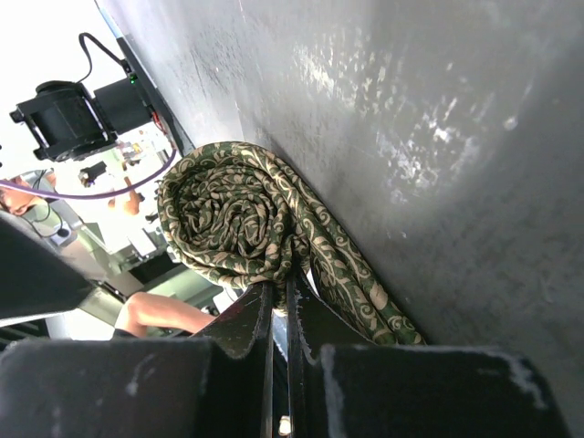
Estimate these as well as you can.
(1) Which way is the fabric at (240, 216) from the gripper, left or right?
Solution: left
